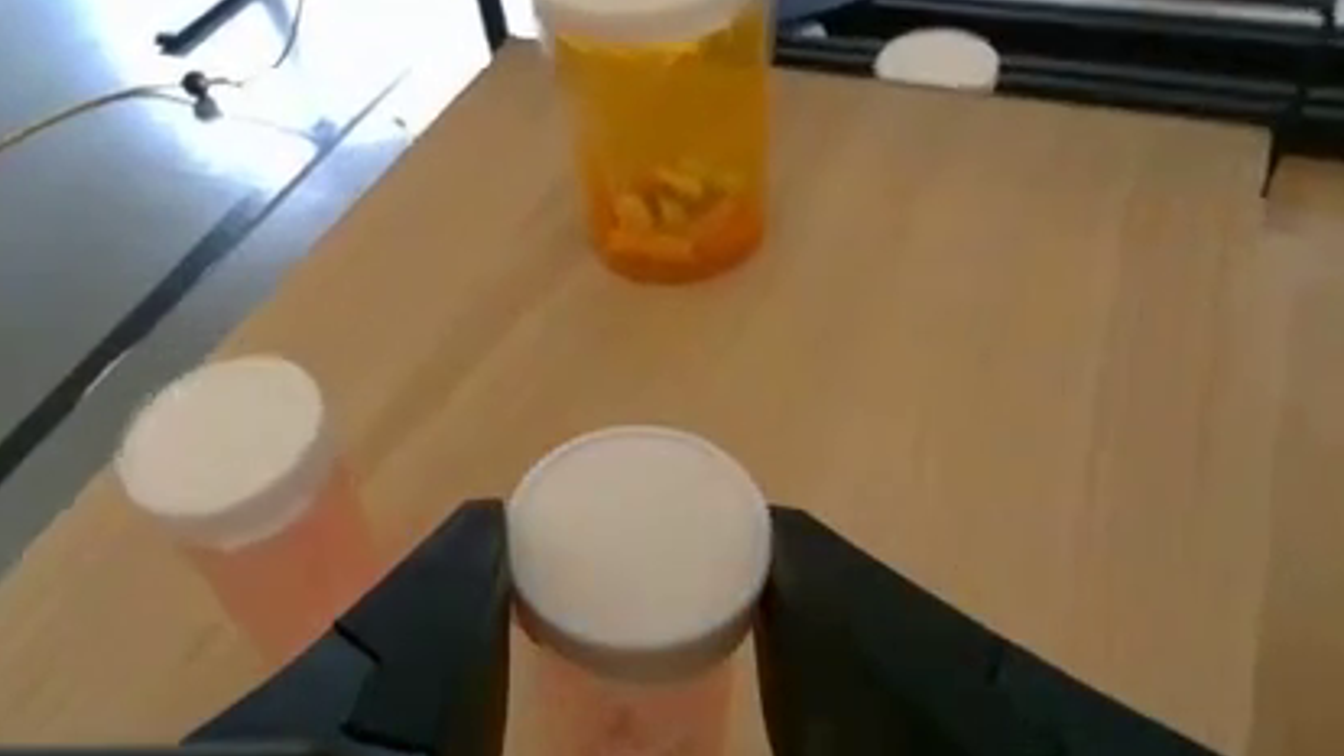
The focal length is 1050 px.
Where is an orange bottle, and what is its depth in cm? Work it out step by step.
Location: (670, 92)
Opposite edges: (563, 89), (764, 89)
Size in pixels = 764 − 563 = 201 px
True size ≈ 3.9 cm
Depth = focal length × true size ÷ size in pixels = 1050 × 3.9 ÷ 201 = 20.4 cm
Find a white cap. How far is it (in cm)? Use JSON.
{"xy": [637, 546], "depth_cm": 10.2}
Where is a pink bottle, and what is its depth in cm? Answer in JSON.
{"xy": [624, 708], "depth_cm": 10.6}
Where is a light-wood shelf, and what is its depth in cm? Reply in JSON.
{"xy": [1030, 368], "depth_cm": 19.5}
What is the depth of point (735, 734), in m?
0.16
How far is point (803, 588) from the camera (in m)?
0.09
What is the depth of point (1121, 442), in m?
0.18
